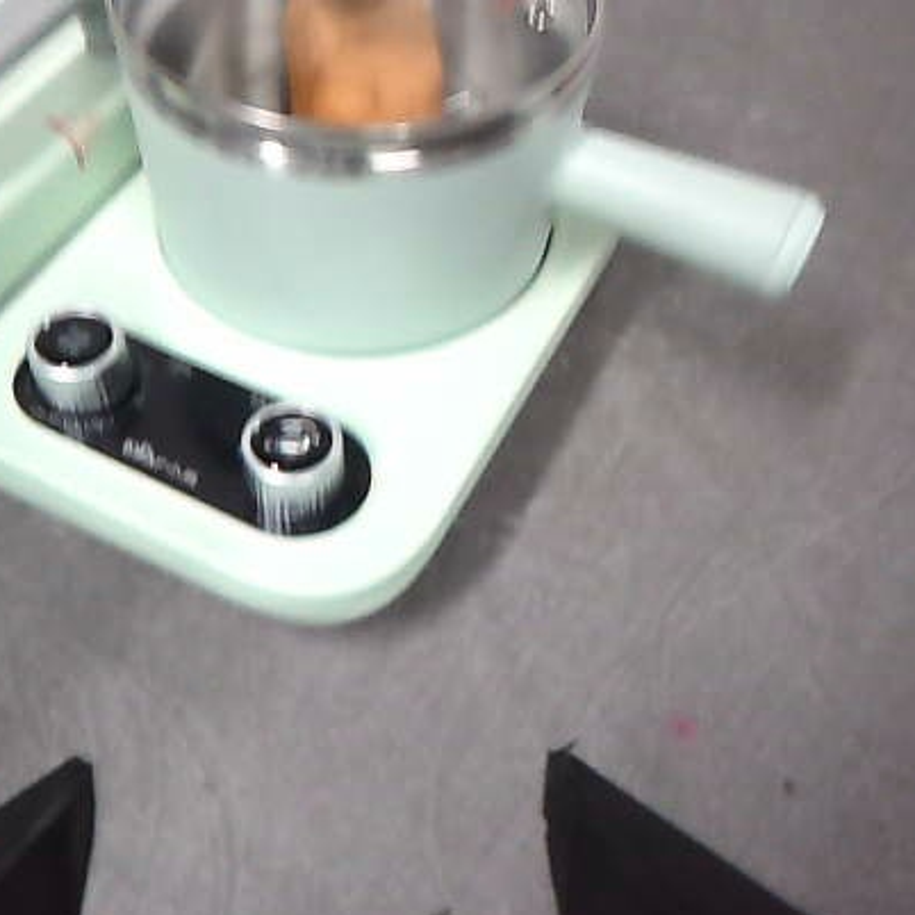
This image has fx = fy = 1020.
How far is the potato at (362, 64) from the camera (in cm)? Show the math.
Real span ≈ 5.4 cm
Edge pixels: (287, 64), (442, 64)
Span in pixels = 442 − 287 = 155 px
Distance from the camera = focal length × real span ÷ span in pixels = 1020 × 5.4 ÷ 155 = 35.5 cm
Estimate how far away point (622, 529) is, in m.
0.391
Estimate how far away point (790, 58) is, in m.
0.541
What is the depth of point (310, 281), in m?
0.339
